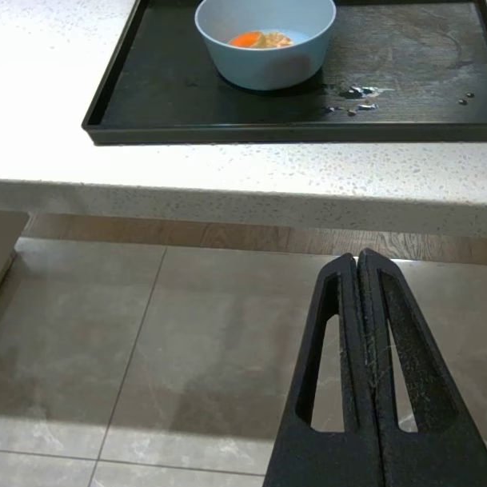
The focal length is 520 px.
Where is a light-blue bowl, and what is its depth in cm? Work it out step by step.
Location: (260, 69)
Edge pixels: (206, 45), (328, 45)
Span in pixels = 328 - 206 = 122 px
Physical span: about 10.2 cm
Depth = focal length * physical span / span in pixels = 520 * 10.2 / 122 = 43.5 cm
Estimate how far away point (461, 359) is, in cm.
128.1
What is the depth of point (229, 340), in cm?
131.6
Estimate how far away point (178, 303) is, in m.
1.384
